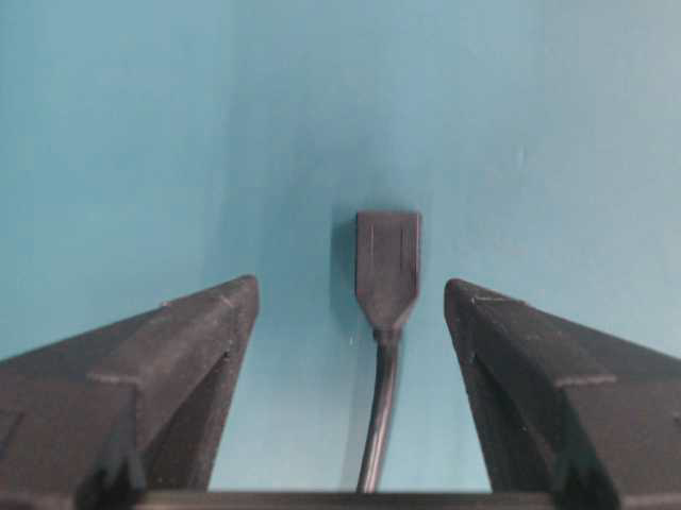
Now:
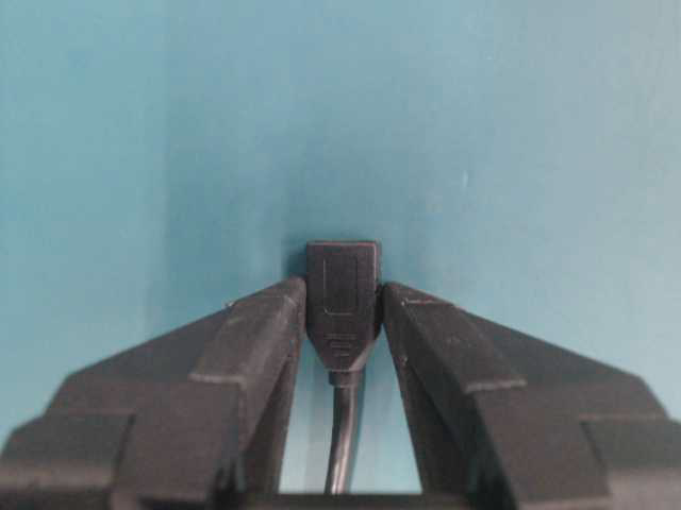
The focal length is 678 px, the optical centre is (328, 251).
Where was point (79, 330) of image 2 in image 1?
[155, 274]
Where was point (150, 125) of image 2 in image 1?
[231, 96]
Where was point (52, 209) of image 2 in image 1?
[138, 166]
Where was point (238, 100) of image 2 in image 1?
[310, 77]
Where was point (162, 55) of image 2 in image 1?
[244, 36]
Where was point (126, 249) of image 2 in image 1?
[202, 203]
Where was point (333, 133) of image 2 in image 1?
[392, 109]
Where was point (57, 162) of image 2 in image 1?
[146, 124]
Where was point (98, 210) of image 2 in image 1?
[179, 169]
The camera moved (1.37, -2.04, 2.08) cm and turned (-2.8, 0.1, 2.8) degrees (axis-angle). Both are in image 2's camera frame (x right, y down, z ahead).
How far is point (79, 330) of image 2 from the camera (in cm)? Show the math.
Same point in image 1: (155, 274)
Lens distortion: small
Without the rotation = (155, 274) rotated by (2.8, -0.1, -2.8) degrees = (154, 249)
Disparity in y = 249 − 330 = -81 px
Pixels from centre = 249 − 251 = -2 px
Depth = (focal length × move down − pixels from centre × move ahead) ÷ disparity = (678 × (-2.04) − (-2) × 2.08) ÷ (-81) = (-1383.12 − (-4.16)) ÷ (-81) = -1378.96 ÷ (-81) = 17.0 cm
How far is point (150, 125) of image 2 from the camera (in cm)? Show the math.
Same point in image 1: (231, 96)
Lens distortion: small
Without the rotation = (231, 96) rotated by (2.8, -0.1, -2.8) degrees = (220, 66)
Disparity in x = 220 − 150 = 70 px
Pixels from centre = 220 − 328 = -108 px
Depth = (focal length × move right − pixels from centre × move ahead) ÷ disparity = (678 × 1.37 − (-108) × 2.08) ÷ 70 = (928.86 − (-224.64)) ÷ 70 = 1153.5 ÷ 70 = 16.5 cm
